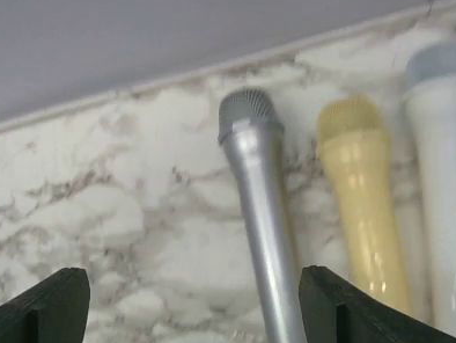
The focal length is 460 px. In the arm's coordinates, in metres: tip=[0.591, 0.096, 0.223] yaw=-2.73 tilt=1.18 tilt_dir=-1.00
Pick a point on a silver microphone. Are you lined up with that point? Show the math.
Silver microphone: at (251, 131)
Spot straight below the gripper: (304, 314)
Gap right in the image ≈ -0.020 m
Gap up in the image ≈ 0.126 m
Image right, in the arm's axes = (cos(yaw), sin(yaw)) = (cos(-2.73), sin(-2.73)) = (-0.916, -0.400)
Image up, in the arm's axes = (-sin(yaw), cos(yaw)) = (0.400, -0.916)
Move = gap right * image right + gap up * image up = -0.020 * (-0.916, -0.400) + 0.126 * (0.400, -0.916) = (0.069, -0.107) m
New position = tip + move = (0.591, 0.096) + (0.069, -0.107) = (0.660, -0.011) m
Distance to move = sqrt(0.069^2 + (-0.107)^2) = 0.127 m
Lined up (within 0.02 m)? 0.127 >= 0.02, so no
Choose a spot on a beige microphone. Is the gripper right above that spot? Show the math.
Beige microphone: at (352, 133)
Spot straight below the gripper: (304, 314)
Gap right in the image ≈ 0.048 m
Gap up in the image ≈ 0.109 m
Image right, in the arm's axes = (cos(yaw), sin(yaw)) = (cos(-2.73), sin(-2.73)) = (-0.916, -0.400)
Image up, in the arm's axes = (-sin(yaw), cos(yaw)) = (0.400, -0.916)
Move = gap right * image right + gap up * image up = 0.048 * (-0.916, -0.400) + 0.109 * (0.400, -0.916) = (0.000, -0.119) m
New position = tip + move = (0.591, 0.096) + (0.000, -0.119) = (0.591, -0.023) m
Distance to move = sqrt(0.000^2 + (-0.119)^2) = 0.119 m
Lined up (within 0.02 m)? 0.119 >= 0.02, so no
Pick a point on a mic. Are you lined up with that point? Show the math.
Mic: at (445, 90)
Spot straight below the gripper: (304, 314)
Gap right in the image ≈ 0.104 m
Gap up in the image ≈ 0.126 m
Image right, in the arm's axes = (cos(yaw), sin(yaw)) = (cos(-2.73), sin(-2.73)) = (-0.916, -0.400)
Image up, in the arm's axes = (-sin(yaw), cos(yaw)) = (0.400, -0.916)
Move = gap right * image right + gap up * image up = 0.104 * (-0.916, -0.400) + 0.126 * (0.400, -0.916) = (-0.045, -0.157) m
New position = tip + move = (0.591, 0.096) + (-0.045, -0.157) = (0.546, -0.061) m
Distance to move = sqrt((-0.045)^2 + (-0.157)^2) = 0.163 m
Lined up (within 0.02 m)? 0.163 >= 0.02, so no
